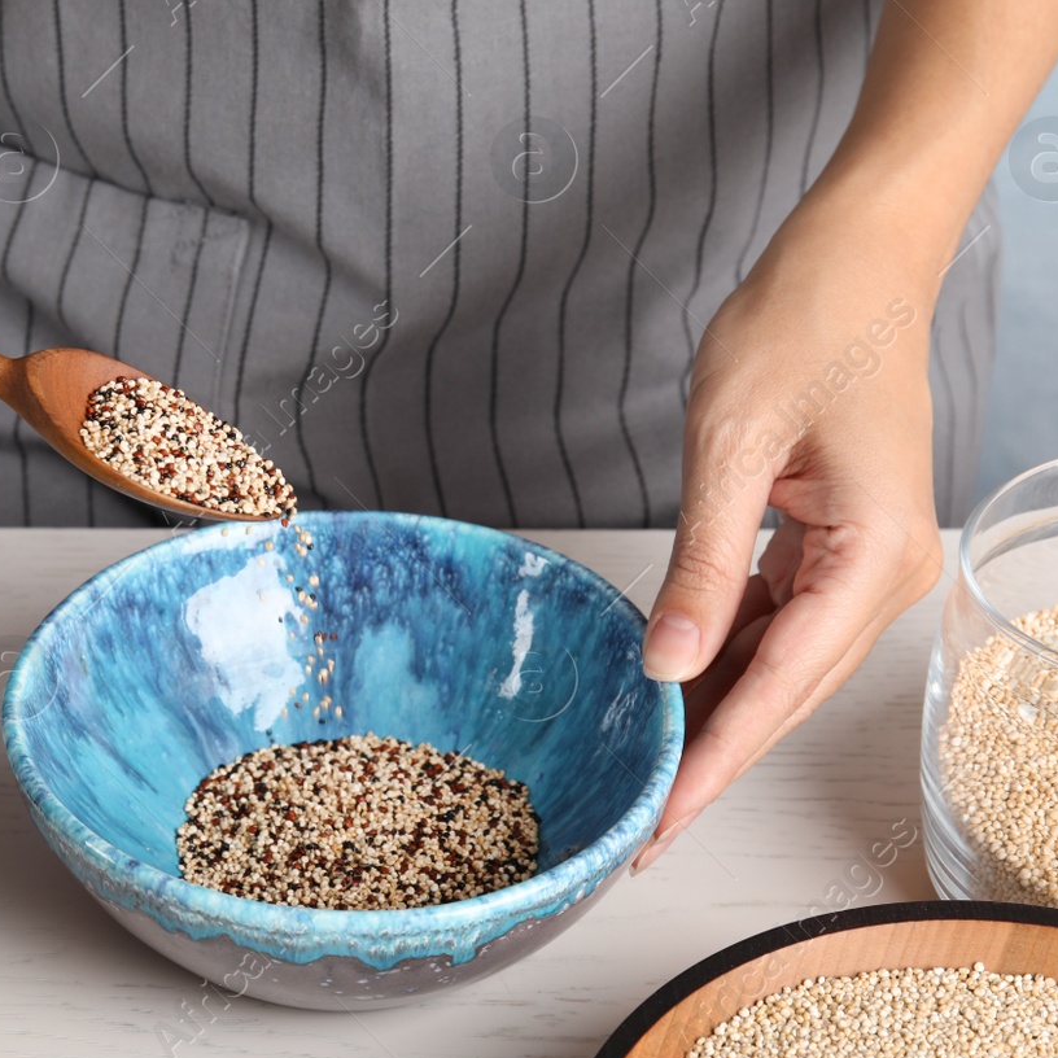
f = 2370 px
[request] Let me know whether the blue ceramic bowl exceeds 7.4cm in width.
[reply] Yes.
